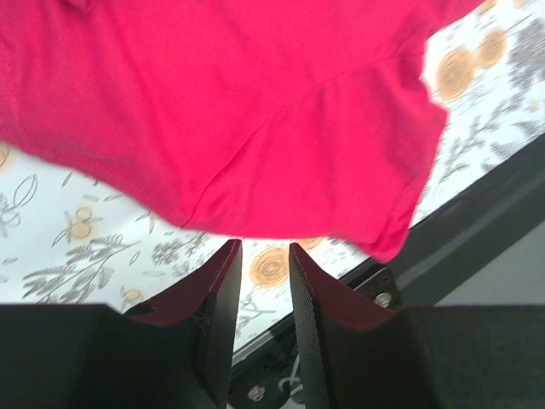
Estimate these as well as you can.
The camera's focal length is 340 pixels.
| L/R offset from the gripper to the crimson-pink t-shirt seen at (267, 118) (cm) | right: 0.2 |
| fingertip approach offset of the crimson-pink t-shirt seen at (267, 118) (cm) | 10.4 |
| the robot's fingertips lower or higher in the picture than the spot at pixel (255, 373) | higher |
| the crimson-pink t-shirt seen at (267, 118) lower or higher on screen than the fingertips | higher |
